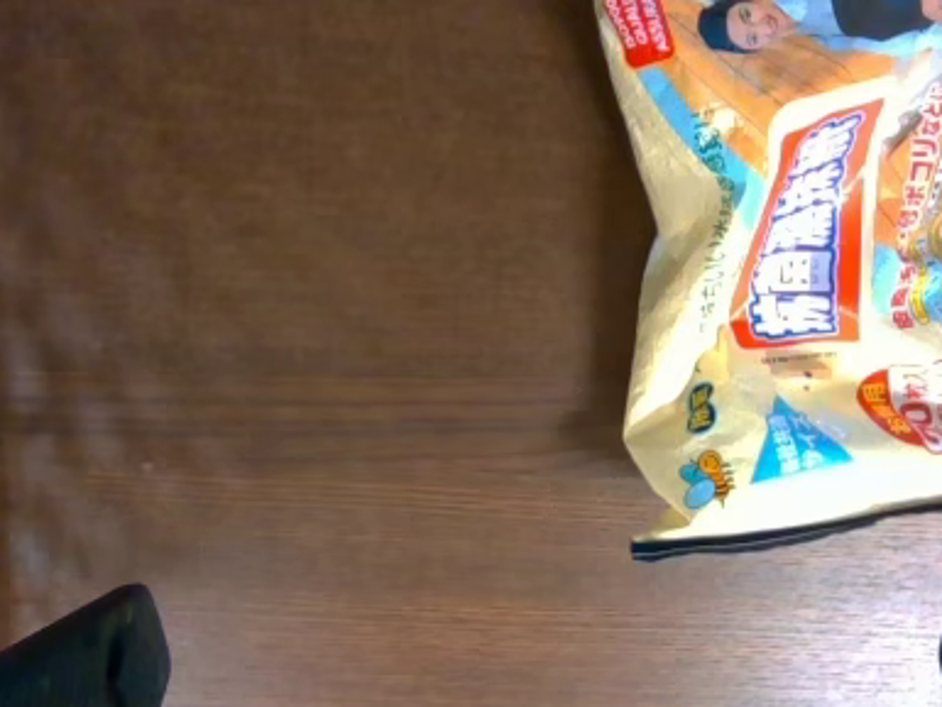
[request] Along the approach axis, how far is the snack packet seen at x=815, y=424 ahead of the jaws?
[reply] 149 mm
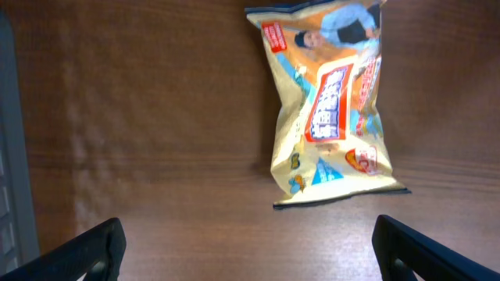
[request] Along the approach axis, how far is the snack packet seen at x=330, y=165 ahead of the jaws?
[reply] 146 mm
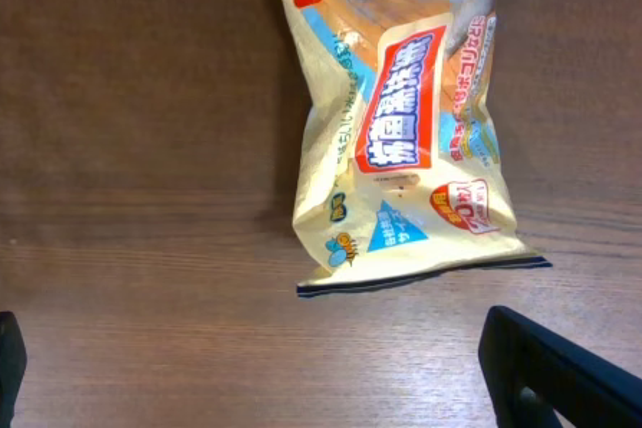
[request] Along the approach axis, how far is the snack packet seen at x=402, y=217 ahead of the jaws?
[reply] 148 mm
